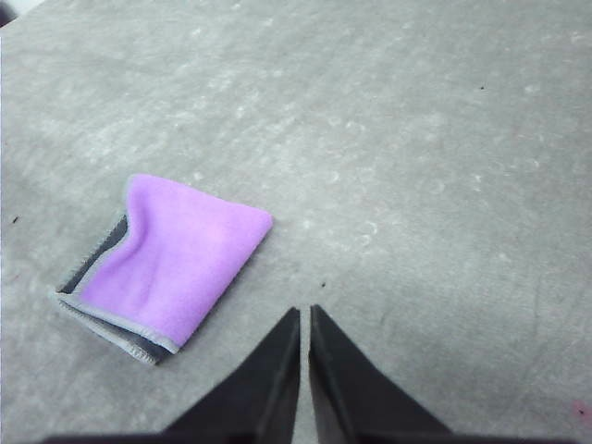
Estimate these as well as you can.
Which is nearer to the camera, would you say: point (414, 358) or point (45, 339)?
point (414, 358)
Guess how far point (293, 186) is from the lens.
roughly 356 mm
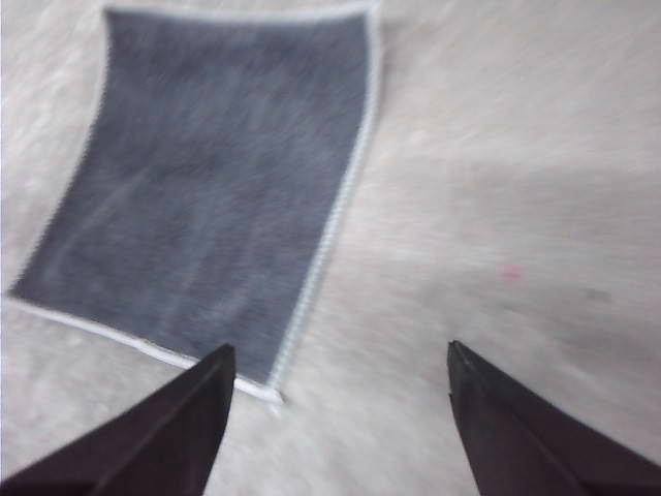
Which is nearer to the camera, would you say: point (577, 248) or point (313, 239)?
point (577, 248)
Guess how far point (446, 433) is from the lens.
roughly 215 mm
